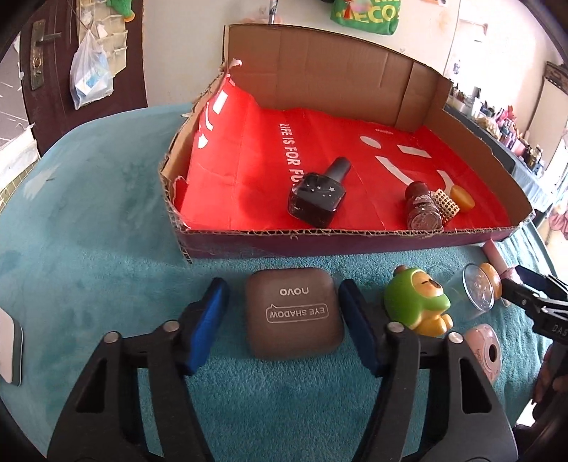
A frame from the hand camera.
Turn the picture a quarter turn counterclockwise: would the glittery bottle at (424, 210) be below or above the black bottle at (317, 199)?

Above

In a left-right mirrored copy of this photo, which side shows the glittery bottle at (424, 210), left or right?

Left

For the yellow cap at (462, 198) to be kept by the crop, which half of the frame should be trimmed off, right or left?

Left

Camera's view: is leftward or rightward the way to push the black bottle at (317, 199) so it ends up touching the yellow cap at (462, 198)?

Rightward

